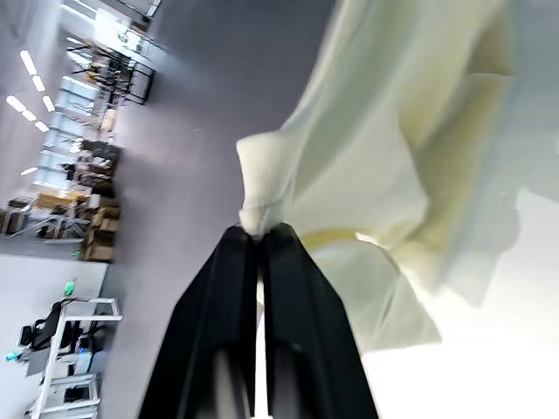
### Depth of the spot at pixel x=274, y=279 from the viewer in cm?
6.5

### How far away does the spot at pixel x=312, y=276 sit from the point where this was shot in cm?
6.6

### What is the distance between the camera and the spot at pixel x=252, y=177 in cm?
7.8

### Let me check the distance from the spot at pixel x=315, y=265 to the spot at pixel x=252, y=177. [cm]
3.1

